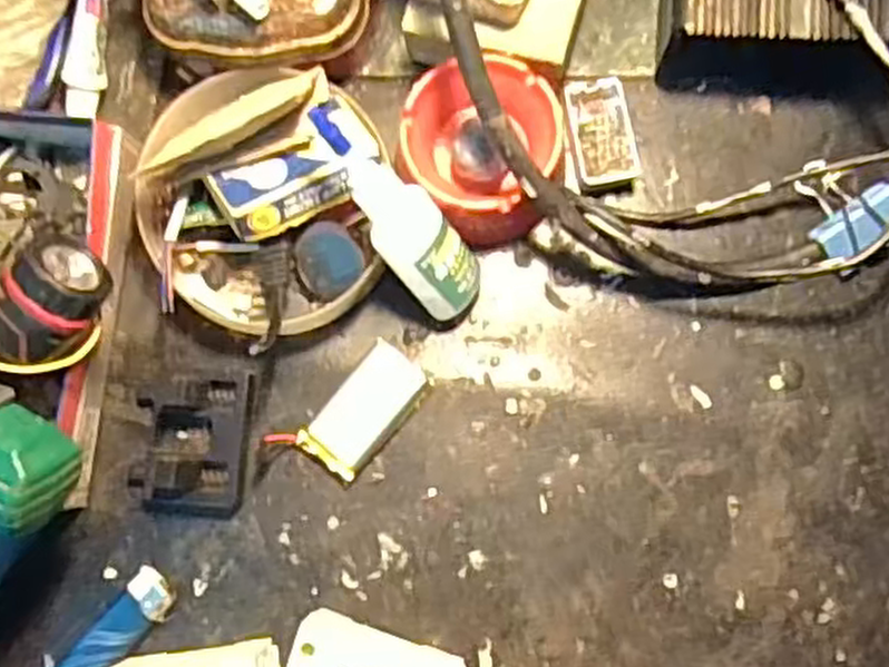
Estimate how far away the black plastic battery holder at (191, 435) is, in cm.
44.7
